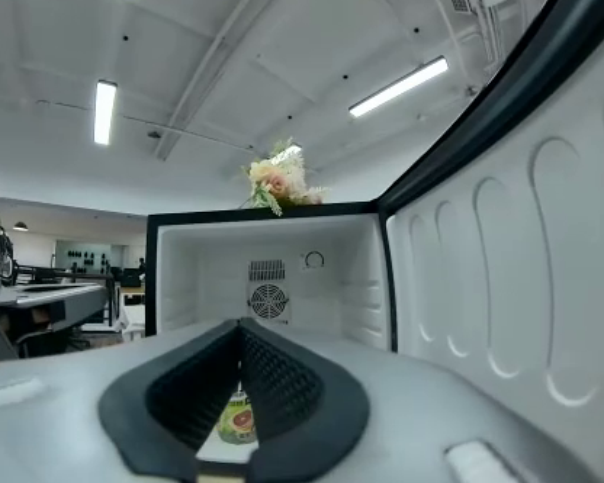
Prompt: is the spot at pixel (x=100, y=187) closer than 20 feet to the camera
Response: yep

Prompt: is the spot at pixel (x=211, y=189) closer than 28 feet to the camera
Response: yep

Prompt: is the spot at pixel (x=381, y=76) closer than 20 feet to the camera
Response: yep

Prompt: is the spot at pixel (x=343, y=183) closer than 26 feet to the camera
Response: yep

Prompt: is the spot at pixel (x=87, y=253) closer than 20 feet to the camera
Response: yep

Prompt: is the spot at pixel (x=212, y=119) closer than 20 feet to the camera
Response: yep

